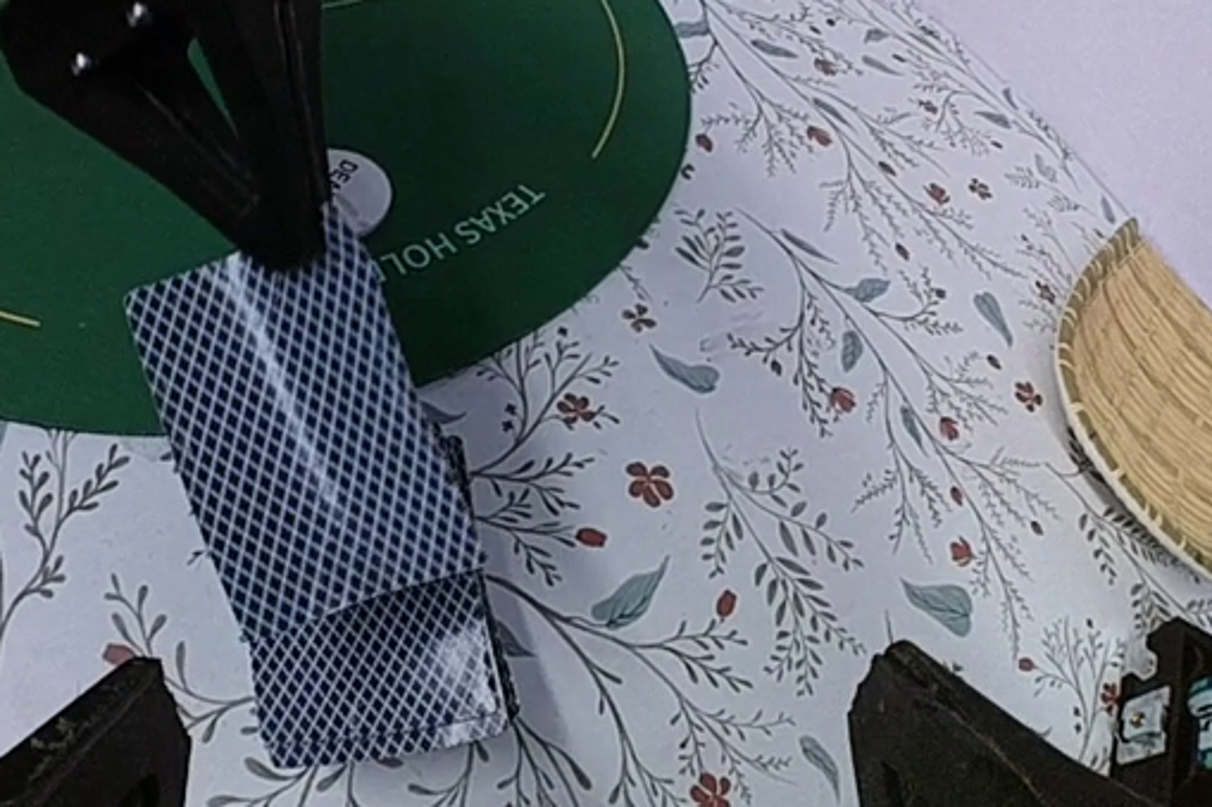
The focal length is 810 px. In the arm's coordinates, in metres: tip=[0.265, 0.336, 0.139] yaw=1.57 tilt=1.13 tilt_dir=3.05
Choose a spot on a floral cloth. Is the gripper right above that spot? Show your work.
Floral cloth: pixel (782, 458)
Where the gripper would land: (433, 783)
Offset right in the picture: about 0.122 m
Offset up in the picture: about 0.109 m
Picture right, in the arm's axes = (cos(yaw), sin(yaw)) = (cos(1.57), sin(1.57)) = (0.001, 1.000)
Picture up, in the arm's axes = (-sin(yaw), cos(yaw)) = (-1.000, 0.001)
Move = offset right * picture right + offset up * picture up = 0.122 * (0.001, 1.000) + 0.109 * (-1.000, 0.001) = (-0.109, 0.122) m
New position = tip + move = (0.265, 0.336) + (-0.109, 0.122) = (0.156, 0.458) m
Distance to move = sqrt((-0.109)^2 + 0.122^2) = 0.164 m
Lined up (within 0.02 m)? 0.164 >= 0.02, so no
